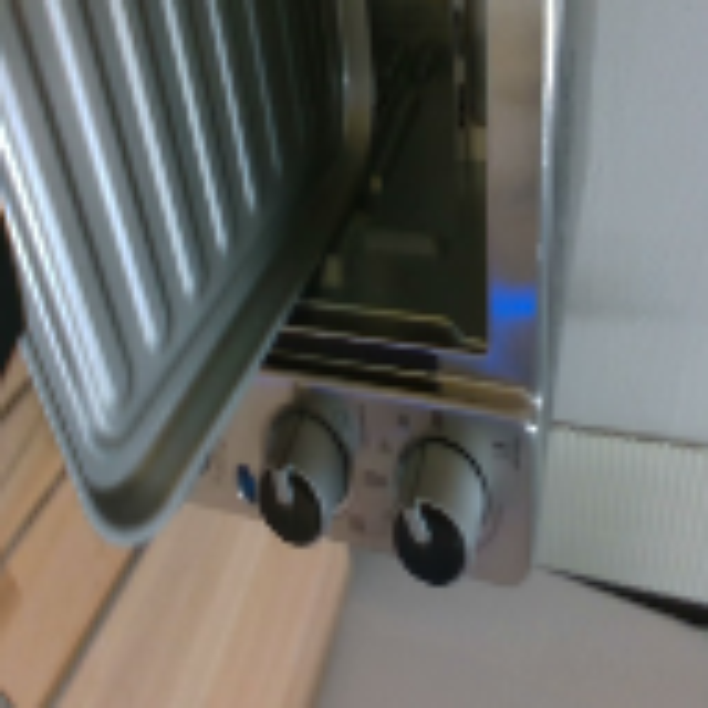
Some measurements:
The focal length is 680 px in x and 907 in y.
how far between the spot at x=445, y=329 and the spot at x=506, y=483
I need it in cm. Roughly 5.1 cm.
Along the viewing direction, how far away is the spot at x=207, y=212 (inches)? Roughly 9.5 in.
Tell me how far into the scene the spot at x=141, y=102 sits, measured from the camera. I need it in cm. Roughly 20.6 cm.
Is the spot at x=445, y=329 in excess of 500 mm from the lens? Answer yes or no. No.
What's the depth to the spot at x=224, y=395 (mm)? Roughly 238 mm.
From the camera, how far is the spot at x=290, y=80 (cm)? Roughly 28.6 cm.
